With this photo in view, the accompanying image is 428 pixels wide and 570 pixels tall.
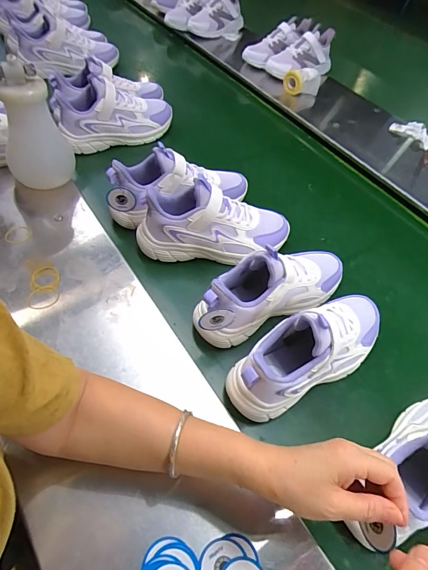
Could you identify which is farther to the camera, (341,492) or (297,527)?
(297,527)

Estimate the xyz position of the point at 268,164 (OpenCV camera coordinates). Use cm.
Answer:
(12.3, -27.3, 81.1)

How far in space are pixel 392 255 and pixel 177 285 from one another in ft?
1.278

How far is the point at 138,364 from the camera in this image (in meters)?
0.478

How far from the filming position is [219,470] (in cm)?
32.1

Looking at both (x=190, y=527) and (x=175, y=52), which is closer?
(x=190, y=527)

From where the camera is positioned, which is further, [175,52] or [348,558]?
[175,52]

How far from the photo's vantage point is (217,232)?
0.582 m

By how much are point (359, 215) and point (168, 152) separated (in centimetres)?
38.2

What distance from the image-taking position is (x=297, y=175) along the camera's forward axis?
0.782 metres

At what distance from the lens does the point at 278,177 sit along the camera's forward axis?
776 millimetres

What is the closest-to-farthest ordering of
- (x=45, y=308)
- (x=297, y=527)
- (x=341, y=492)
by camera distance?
1. (x=341, y=492)
2. (x=297, y=527)
3. (x=45, y=308)

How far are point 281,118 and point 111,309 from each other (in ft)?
2.363

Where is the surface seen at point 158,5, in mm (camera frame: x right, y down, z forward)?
(-189, -954, 1222)

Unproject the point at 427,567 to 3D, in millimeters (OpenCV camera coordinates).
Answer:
(153, 204, 258)

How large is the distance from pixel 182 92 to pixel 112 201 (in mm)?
834

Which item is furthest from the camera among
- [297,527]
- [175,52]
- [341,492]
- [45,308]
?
[175,52]

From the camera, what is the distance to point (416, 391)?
1.663 feet

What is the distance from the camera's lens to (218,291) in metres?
0.452

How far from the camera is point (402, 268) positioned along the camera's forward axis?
63.4 cm

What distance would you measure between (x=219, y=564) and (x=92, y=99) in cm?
81.4

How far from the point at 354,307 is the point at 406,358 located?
11.8 cm

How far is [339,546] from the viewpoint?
39.3 centimetres
